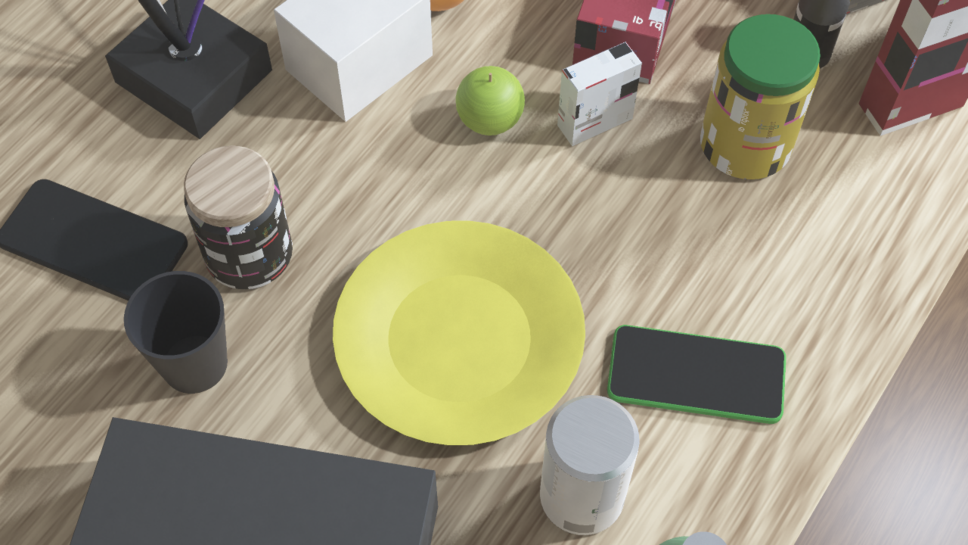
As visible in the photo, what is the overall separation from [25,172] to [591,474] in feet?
1.970

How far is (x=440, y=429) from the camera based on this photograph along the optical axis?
107.2 centimetres

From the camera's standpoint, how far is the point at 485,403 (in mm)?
1093

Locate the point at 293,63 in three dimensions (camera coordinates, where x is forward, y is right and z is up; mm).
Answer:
(1244, -175, 191)

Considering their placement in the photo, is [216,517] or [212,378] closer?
[216,517]

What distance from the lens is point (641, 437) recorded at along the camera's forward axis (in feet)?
3.565

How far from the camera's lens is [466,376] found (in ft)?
3.636

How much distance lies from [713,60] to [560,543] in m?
0.495

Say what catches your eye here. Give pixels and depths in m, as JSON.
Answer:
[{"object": "plate", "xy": [459, 332], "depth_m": 1.128}, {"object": "box", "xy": [598, 93], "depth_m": 1.175}]

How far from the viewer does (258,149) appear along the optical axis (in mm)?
1224

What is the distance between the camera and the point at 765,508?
1.057m

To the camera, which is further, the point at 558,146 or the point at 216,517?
the point at 558,146

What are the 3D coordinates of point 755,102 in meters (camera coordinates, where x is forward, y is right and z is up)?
(1.109, 0.223, 0.139)

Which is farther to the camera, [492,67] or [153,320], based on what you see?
[492,67]

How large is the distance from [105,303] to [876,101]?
70.1cm

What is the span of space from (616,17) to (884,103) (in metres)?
0.250

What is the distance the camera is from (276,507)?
0.974 metres

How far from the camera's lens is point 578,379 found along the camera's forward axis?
1112 mm
